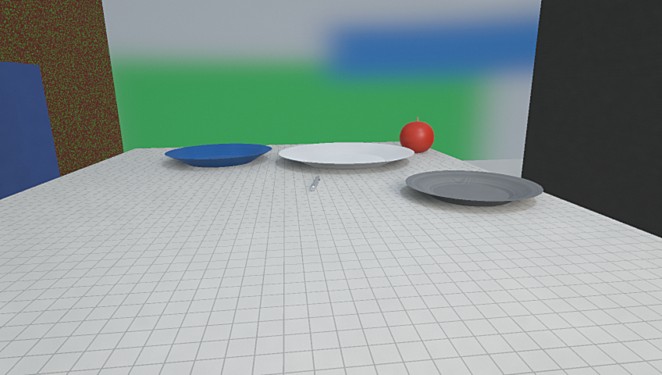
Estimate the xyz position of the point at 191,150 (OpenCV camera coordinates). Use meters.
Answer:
(-0.300, -0.080, 0.816)

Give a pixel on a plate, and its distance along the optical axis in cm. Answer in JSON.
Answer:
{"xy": [474, 187], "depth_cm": 53.0}

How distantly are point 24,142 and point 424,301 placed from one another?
8.166ft

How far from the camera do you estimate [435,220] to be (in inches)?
16.16

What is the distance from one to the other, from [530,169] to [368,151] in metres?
0.55

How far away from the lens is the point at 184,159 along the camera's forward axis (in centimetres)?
68.3

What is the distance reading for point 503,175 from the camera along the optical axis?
54.8cm

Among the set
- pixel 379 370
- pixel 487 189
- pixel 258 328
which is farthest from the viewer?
pixel 487 189

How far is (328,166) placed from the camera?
0.68 metres

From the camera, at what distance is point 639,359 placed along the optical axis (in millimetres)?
197

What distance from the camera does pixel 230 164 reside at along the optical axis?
0.71 metres

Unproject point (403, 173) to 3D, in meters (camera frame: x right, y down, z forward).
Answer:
(0.125, -0.025, 0.649)

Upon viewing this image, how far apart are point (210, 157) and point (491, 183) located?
1.816 feet

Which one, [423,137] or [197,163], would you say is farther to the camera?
[423,137]

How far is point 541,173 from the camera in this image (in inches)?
40.93

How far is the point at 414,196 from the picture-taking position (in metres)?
0.51

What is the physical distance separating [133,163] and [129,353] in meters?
0.64

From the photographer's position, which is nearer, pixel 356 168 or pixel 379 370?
pixel 379 370
